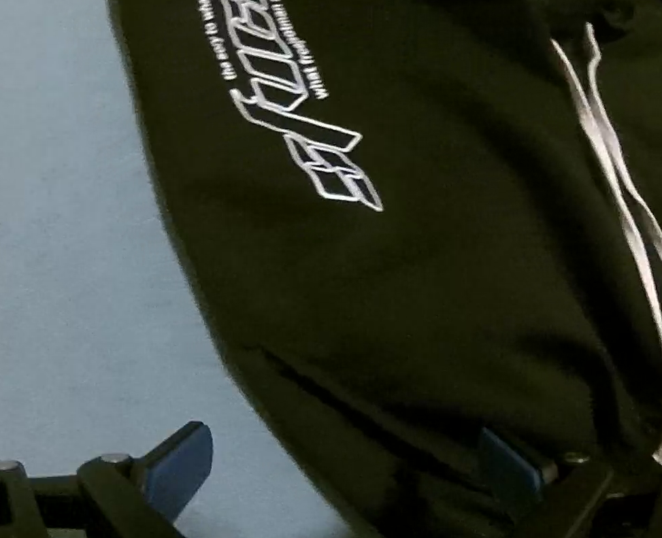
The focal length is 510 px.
Prompt: Give me the range from the camera to the bed at (32, 207).
A. 1.1 inches B. 6.9 inches C. 3.8 inches D. 2.1 inches
Response: B.

Prompt: Tell me the distance from the viewpoint to the spot at pixel (208, 411).
A. 10.7 inches B. 16.8 inches C. 6.9 inches
Response: C.

Prompt: The white drawstrings at (638, 234) is how far from the camera?
A. 5.1 inches B. 2.8 inches C. 17.2 inches D. 9.3 inches
Response: D.

Prompt: Say which is nearer to the lens: the black pants at (420, 193) or the spot at pixel (309, 396).
A. the spot at pixel (309, 396) B. the black pants at (420, 193)
Response: A.

Prompt: Does the spot at pixel (414, 173) appear deeper in the image than the spot at pixel (259, 459)?
A. No B. Yes
Response: B.

